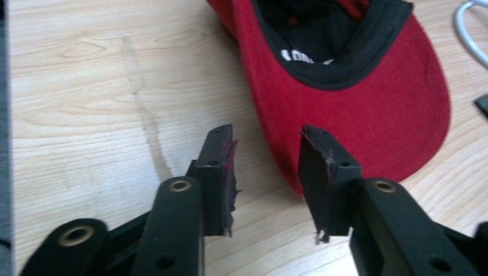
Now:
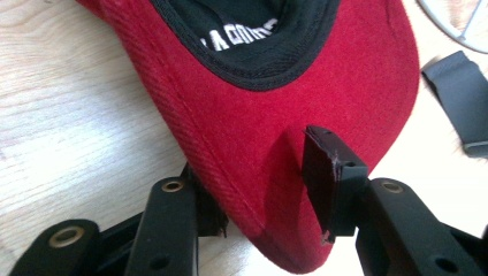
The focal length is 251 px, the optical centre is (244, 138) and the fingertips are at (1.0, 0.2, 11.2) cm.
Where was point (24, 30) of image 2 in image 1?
[190, 49]
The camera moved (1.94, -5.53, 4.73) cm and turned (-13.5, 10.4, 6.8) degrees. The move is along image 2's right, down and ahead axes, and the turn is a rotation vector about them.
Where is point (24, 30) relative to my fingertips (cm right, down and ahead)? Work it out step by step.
In image 1: (190, 49)
Lens distortion: small
Without the rotation = (190, 49) rotated by (13.5, -10.4, -6.8) degrees = (113, -22)
Parallax in x = 113 - 24 = 89 px
Pixels from centre = 113 - 244 = -131 px
Depth = (focal length * move right - pixels from centre * move ahead) / parallax = (251 * 1.94 - (-131) * 4.73) / 89 = (486.94 - (-619.63)) / 89 = 1106.57 / 89 = 12.4 cm
Right of the camera = (x - centre x) * depth / focal length = (24 - 244) * 12.4 / 251 = -10.9 cm
Down from the camera = (y - centre y) * depth / focal length = (30 - 138) * 12.4 / 251 = -5.3 cm
Offset = (right, down, depth) - fingertips = (-10.9, -5.3, 12.4) - (1.0, 0.2, 11.2) = (-11.9, -5.5, 1.2) cm
Would the fingertips close on that exact spot? no
